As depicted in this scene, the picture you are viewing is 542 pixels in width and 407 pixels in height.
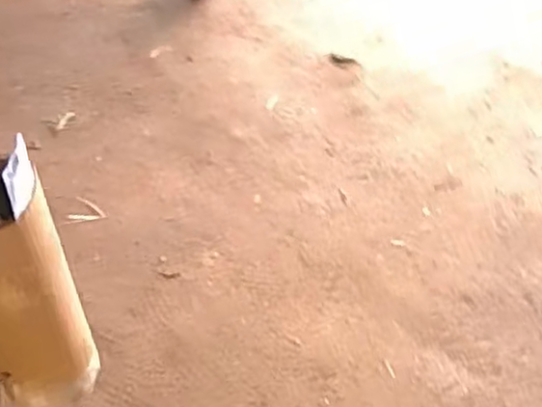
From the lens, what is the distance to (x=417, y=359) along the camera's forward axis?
1.444 meters

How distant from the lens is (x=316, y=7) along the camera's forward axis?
6.880 ft

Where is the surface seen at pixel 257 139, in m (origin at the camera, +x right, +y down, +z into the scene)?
(-0.036, -0.169, 1.804)

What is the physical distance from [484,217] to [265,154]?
567 mm

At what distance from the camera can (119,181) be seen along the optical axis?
67.24 inches

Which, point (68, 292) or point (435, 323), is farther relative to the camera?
point (435, 323)

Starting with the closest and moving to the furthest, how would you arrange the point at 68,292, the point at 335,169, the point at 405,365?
the point at 68,292 → the point at 405,365 → the point at 335,169

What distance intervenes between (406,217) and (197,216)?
504 mm

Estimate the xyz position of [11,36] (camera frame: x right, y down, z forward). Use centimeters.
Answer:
(-74.0, -47.8, 197.4)

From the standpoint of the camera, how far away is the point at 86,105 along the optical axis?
184.6 cm

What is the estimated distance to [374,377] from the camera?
142.5 cm

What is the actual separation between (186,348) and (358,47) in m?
1.022

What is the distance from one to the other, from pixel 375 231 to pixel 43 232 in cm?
108.4

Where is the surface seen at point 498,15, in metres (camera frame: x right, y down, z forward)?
(0.725, -0.598, 2.159)

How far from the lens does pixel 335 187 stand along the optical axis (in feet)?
5.634

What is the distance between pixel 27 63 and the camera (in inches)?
75.34

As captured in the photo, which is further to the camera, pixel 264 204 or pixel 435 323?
pixel 264 204

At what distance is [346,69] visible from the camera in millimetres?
1899

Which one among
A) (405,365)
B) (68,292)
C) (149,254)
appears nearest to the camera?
(68,292)

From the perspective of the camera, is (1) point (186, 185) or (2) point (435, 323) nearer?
(2) point (435, 323)

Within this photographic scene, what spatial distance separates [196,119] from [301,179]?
0.343 meters

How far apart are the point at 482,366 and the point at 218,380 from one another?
1.808 feet

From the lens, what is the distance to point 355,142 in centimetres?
178.0
